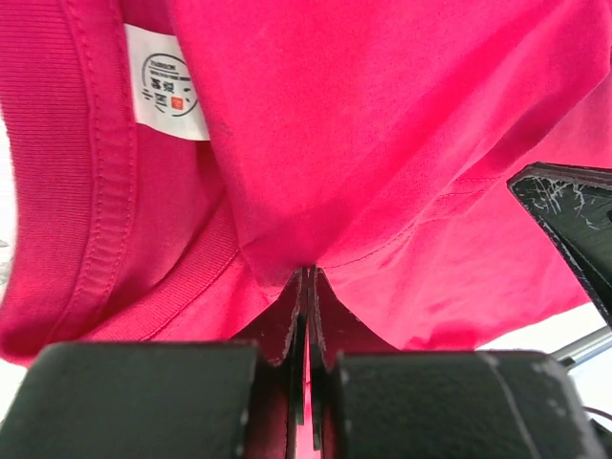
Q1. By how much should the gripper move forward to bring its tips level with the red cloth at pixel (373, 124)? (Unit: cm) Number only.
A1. 3.6

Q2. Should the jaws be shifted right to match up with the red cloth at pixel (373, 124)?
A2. yes

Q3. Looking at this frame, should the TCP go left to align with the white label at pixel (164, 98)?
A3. yes

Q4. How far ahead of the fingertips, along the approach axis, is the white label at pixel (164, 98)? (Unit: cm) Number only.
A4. 0.9

